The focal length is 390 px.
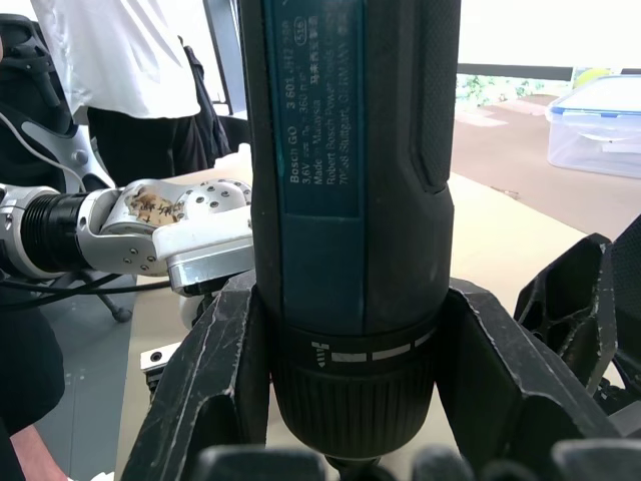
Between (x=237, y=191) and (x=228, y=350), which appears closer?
(x=228, y=350)

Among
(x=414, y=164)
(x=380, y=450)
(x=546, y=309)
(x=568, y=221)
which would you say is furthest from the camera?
(x=568, y=221)

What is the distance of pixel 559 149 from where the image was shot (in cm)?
44.5

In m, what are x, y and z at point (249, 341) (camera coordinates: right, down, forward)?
(-0.012, 0.017, 0.065)

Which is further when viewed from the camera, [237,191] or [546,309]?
[237,191]

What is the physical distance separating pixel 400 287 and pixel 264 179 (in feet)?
0.09

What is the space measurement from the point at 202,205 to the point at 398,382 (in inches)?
8.17

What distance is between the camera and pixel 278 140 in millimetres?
61

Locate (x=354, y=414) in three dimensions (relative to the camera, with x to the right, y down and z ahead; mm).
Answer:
(6, 34, 76)

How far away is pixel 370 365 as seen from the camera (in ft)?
0.23

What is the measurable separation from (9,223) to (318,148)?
11.42 inches

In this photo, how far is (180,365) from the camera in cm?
6.0

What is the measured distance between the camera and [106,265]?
0.26 meters

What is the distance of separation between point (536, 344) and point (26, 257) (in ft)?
1.02

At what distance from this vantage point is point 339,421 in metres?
0.08

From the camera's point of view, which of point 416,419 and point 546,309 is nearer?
point 416,419

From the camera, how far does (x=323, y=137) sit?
60 mm

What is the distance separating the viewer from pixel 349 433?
0.08 m

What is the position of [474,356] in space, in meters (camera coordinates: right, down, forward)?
(0.026, 0.020, 0.067)

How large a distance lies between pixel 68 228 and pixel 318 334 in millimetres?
252

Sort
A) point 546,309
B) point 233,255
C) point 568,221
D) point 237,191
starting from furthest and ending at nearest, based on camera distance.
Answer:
point 568,221 → point 237,191 → point 233,255 → point 546,309

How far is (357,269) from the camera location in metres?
0.06

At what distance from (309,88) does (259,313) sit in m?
0.04
